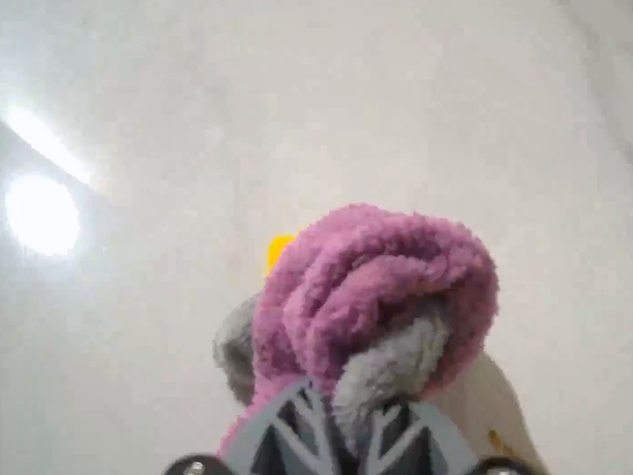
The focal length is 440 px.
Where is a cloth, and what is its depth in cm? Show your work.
Position in the image: (377, 299)
Edges: (281, 254), (389, 400)
Size in pixels = sqrt((389 - 281)^2 + (400 - 254)^2) = 182 px
Physical size ≈ 4.4 cm
Distance from the camera = focal length * physical size / size in pixels = 440 * 4.4 / 182 = 10.6 cm
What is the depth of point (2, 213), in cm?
16.8
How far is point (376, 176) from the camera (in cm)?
21.1
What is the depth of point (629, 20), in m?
0.405
